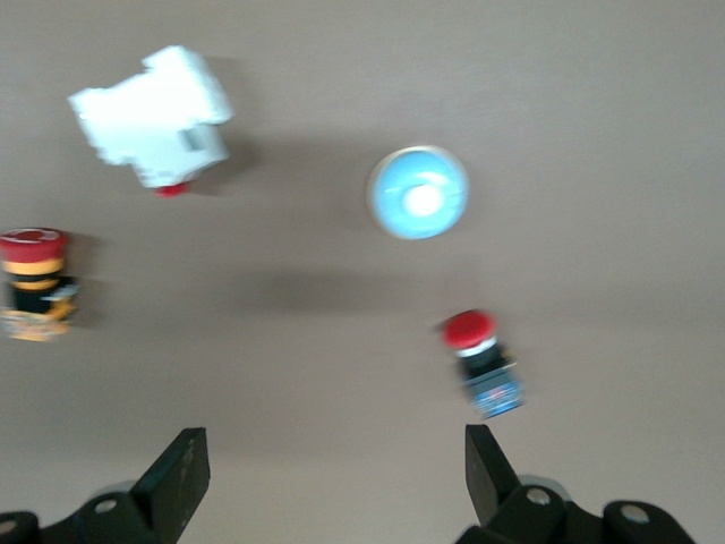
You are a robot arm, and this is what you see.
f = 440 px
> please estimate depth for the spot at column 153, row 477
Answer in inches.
4.6 inches
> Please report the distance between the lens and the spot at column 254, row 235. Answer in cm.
32.0 centimetres
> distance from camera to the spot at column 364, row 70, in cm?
28.6 centimetres
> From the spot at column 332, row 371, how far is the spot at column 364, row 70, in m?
0.224 metres
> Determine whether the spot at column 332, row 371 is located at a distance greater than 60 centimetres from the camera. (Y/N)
N
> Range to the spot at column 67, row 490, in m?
0.392 metres
